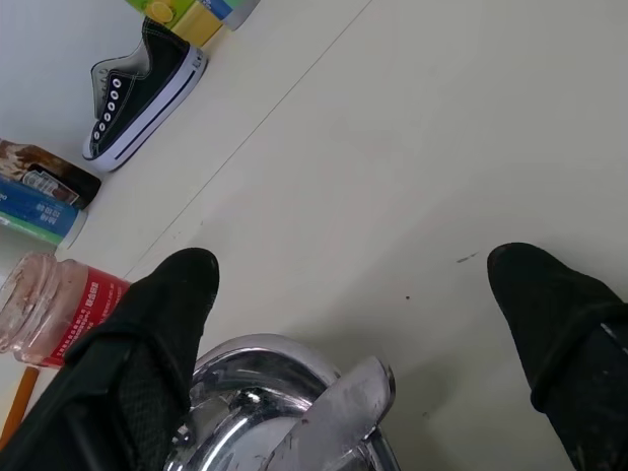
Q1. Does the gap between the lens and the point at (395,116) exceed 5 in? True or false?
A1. True

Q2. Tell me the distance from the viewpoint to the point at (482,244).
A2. ~12 cm

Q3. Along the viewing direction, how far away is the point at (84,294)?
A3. ~21 cm

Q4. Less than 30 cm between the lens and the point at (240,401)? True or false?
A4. True

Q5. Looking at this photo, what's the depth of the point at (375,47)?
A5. ~22 cm

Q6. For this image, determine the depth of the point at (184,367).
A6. ~8 cm

